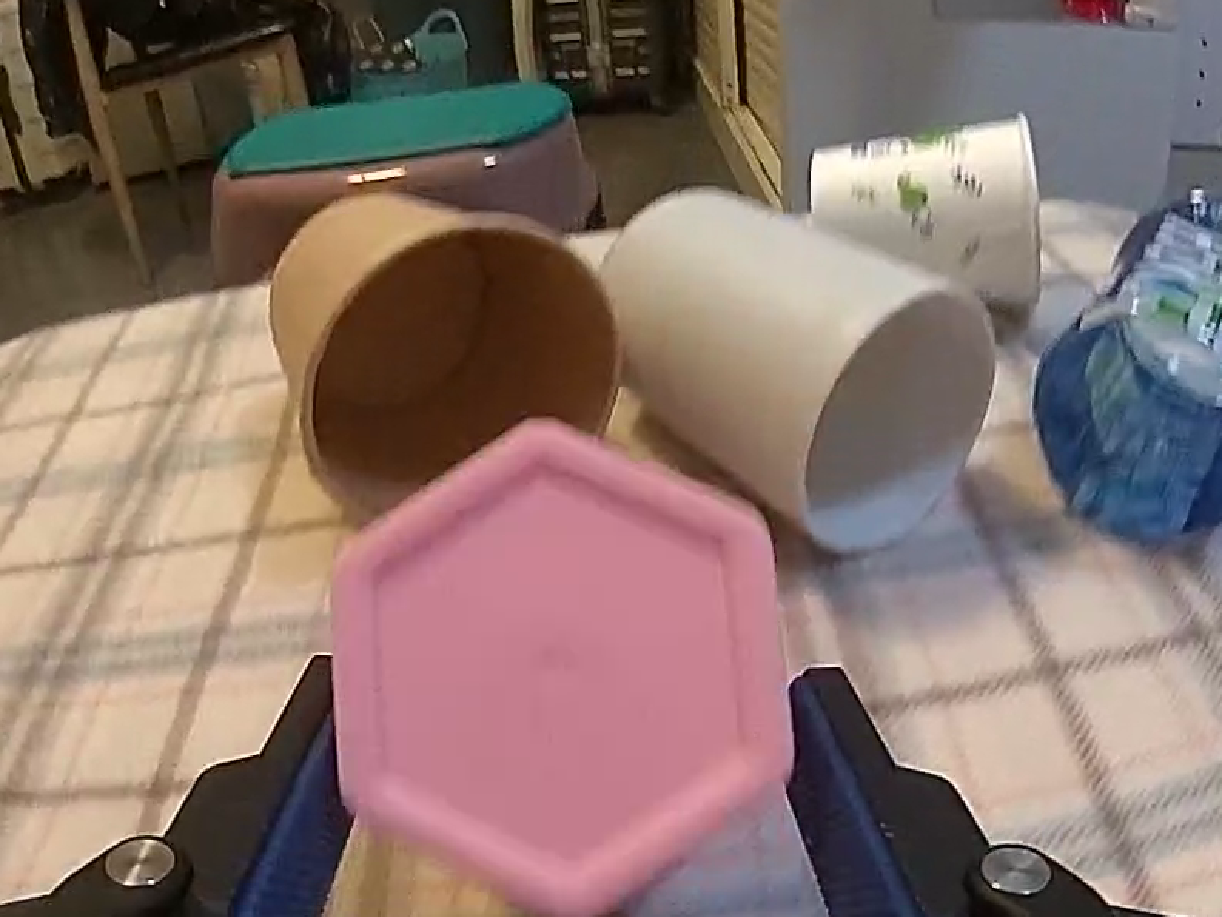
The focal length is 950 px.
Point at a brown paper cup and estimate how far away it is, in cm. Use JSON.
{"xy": [429, 329], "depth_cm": 31.1}
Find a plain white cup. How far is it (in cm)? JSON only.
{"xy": [831, 370], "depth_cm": 20.1}
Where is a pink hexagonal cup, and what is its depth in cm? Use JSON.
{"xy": [558, 655], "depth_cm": 10.1}
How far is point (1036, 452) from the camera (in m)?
0.260
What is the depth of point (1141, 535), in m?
0.223
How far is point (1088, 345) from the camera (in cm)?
21.1
